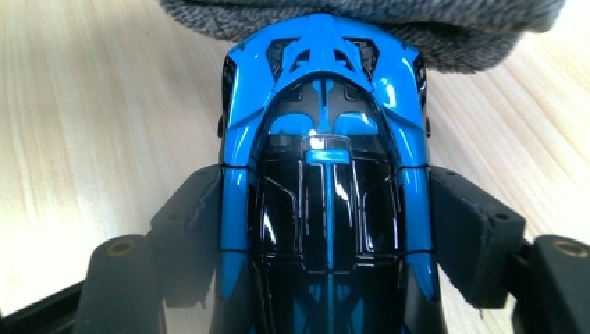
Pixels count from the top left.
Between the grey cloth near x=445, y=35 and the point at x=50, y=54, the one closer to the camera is the grey cloth near x=445, y=35.
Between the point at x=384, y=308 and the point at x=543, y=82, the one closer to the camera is the point at x=384, y=308.
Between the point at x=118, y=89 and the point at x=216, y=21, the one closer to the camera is the point at x=216, y=21.
